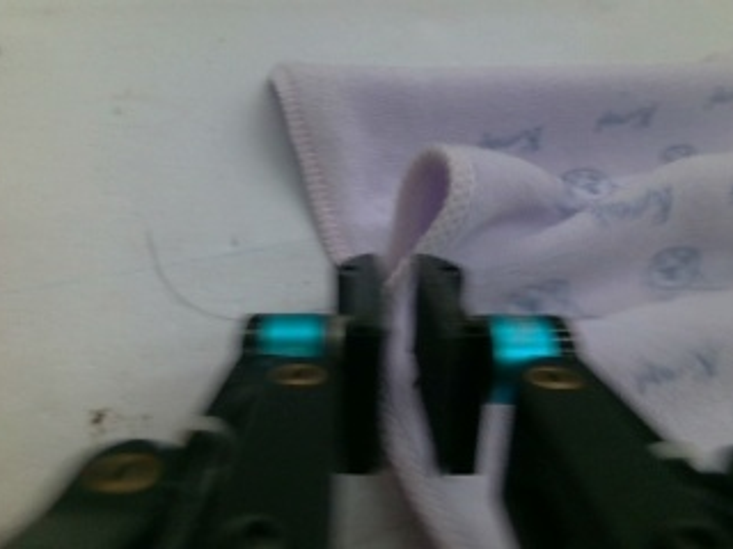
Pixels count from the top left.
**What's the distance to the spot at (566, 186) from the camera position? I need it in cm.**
around 16.1 centimetres

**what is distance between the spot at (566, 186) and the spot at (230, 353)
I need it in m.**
around 0.116 metres

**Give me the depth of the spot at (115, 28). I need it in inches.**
around 7.7 inches

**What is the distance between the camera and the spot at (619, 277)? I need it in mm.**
around 146 millimetres

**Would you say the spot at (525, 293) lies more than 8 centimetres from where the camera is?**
yes

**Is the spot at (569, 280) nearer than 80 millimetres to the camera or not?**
no

